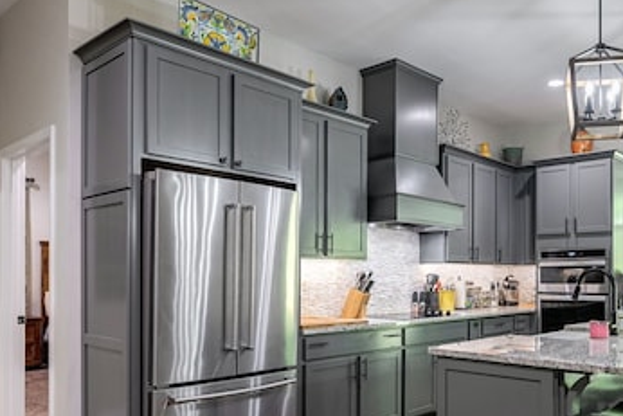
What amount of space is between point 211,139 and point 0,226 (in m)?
2.01

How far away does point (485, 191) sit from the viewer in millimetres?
6187

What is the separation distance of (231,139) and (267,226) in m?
0.55

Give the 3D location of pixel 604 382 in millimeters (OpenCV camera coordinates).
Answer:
(1476, 879, 2731)

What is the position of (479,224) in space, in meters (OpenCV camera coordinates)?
(1.80, 0.17, 6.07)

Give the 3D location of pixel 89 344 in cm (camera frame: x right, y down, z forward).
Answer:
(-126, 80, 351)

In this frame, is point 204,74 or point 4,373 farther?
point 4,373

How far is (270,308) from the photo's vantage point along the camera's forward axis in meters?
3.60

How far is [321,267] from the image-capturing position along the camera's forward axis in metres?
4.87

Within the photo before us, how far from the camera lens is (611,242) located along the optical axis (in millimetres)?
5500

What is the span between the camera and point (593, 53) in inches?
99.9

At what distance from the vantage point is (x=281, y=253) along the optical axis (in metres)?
3.70

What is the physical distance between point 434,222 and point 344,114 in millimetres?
1275

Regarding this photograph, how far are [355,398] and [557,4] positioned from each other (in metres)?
3.09

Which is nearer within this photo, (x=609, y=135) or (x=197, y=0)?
(x=609, y=135)

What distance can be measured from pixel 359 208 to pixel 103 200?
2095 millimetres

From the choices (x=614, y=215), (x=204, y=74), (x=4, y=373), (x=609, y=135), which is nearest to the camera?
(x=609, y=135)

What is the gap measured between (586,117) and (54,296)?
305 cm

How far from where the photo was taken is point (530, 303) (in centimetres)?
665

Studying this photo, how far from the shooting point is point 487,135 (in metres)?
6.92

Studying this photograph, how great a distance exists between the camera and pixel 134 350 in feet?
10.3

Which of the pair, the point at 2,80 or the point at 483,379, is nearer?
the point at 483,379

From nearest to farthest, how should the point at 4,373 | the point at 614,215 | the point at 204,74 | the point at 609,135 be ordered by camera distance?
1. the point at 609,135
2. the point at 204,74
3. the point at 4,373
4. the point at 614,215
